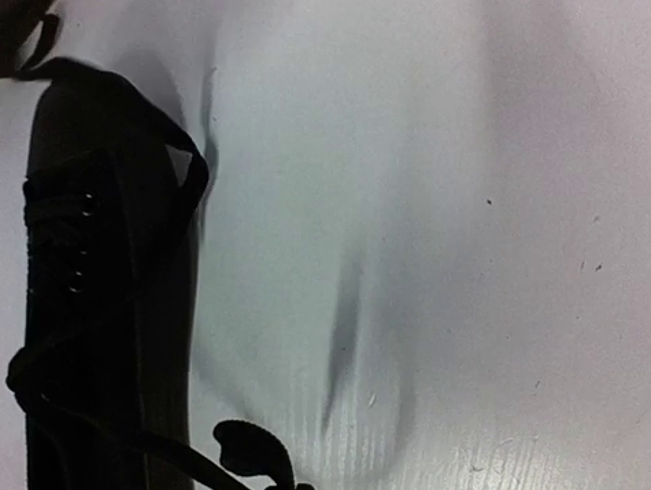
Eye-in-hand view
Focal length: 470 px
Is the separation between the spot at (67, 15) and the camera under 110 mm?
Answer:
no
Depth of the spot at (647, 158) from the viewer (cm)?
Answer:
It's 13 cm away.
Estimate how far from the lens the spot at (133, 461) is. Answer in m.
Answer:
I'd say 0.17 m.
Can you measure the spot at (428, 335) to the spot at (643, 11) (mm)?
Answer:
They're about 140 mm apart.
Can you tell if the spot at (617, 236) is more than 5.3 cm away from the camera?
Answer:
yes
